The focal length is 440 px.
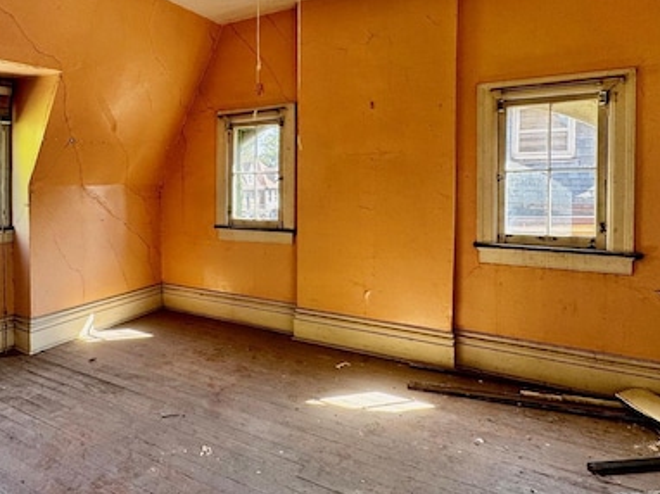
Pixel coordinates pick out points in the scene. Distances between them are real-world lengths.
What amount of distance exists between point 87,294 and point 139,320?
61 cm

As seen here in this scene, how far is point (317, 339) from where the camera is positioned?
3.68 m

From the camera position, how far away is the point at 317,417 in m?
2.62

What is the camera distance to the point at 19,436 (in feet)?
6.98

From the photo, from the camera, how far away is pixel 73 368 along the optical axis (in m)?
2.91

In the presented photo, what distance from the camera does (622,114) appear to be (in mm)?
2843

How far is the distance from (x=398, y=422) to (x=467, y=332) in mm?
957

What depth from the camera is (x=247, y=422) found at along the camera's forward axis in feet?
8.19

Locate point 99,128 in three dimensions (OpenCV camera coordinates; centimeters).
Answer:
(-187, -96, 320)

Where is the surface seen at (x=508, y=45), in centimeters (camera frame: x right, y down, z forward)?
(112, -133, 299)

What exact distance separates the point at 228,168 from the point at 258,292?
1.17m

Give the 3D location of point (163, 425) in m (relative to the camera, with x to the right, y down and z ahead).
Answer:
(-0.91, 0.95, 2.36)

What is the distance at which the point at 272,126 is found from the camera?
3.76 m

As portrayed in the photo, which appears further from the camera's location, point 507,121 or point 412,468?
point 507,121

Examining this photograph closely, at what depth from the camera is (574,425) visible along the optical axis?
277 centimetres

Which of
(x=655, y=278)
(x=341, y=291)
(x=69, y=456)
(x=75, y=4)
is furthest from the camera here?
(x=341, y=291)

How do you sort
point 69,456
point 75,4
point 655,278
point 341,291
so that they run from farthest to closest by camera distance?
point 341,291, point 655,278, point 75,4, point 69,456

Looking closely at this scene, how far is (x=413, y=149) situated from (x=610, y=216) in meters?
1.19

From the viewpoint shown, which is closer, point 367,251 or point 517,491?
point 517,491

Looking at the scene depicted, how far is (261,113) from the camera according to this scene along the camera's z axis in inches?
147

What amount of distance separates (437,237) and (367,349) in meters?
1.00

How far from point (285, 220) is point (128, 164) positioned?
1.53 meters
